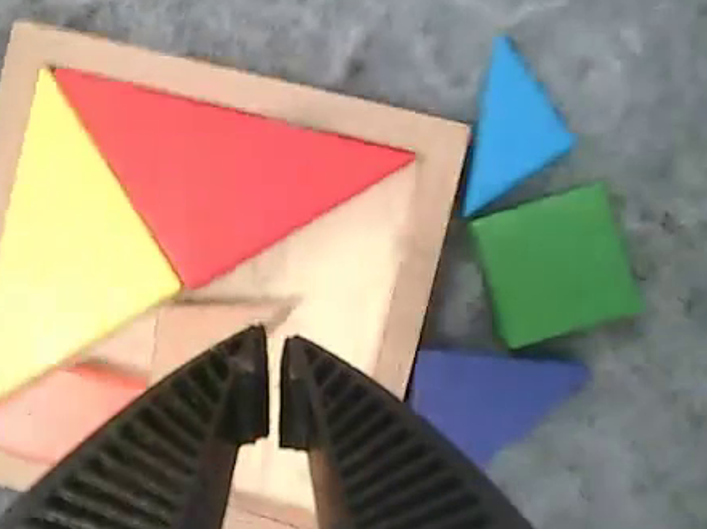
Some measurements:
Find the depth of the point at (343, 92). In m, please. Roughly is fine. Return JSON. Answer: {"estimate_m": 0.20}
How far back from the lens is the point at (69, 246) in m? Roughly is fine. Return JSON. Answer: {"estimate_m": 0.19}
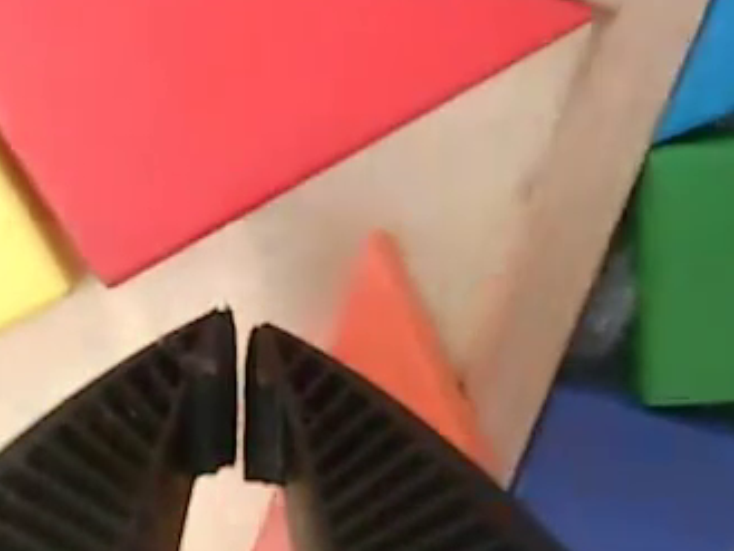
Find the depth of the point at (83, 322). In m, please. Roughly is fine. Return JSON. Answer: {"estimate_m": 0.14}
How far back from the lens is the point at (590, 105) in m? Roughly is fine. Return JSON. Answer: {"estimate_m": 0.13}
